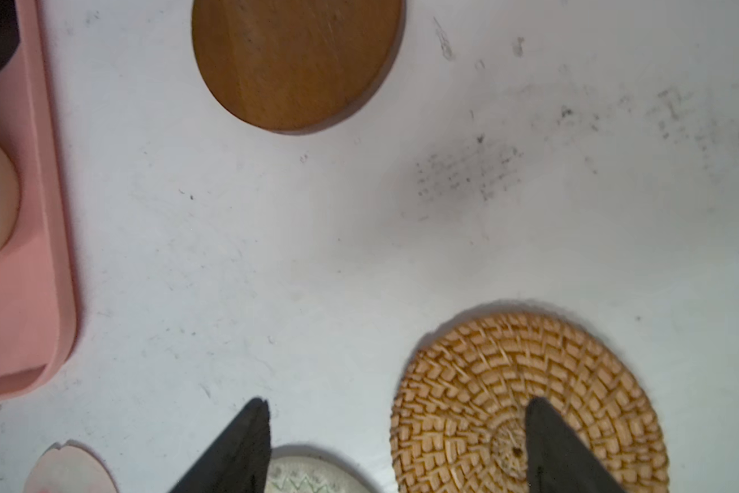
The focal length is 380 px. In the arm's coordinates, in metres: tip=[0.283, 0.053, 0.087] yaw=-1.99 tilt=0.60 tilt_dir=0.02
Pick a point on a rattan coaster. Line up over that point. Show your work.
Rattan coaster: pixel (584, 395)
Where the gripper would land: (439, 336)
Offset right in the picture ≈ 0.056 m
Offset up in the picture ≈ -0.019 m
Picture right, in the arm's axes = (cos(yaw), sin(yaw)) = (cos(-1.99), sin(-1.99)) = (-0.407, -0.913)
Picture up, in the arm's axes = (-sin(yaw), cos(yaw)) = (0.913, -0.407)
Move = offset right × picture right + offset up × picture up = 0.056 × (-0.407, -0.913) + (-0.019) × (0.913, -0.407) = (-0.040, -0.043) m
New position = tip + move = (0.283, 0.053) + (-0.040, -0.043) = (0.243, 0.010) m
Length of the move = √((-0.040)² + (-0.043)²) = 0.059 m
Lined up to begin with (within 0.02 m)? 0.059 ≥ 0.02, so no
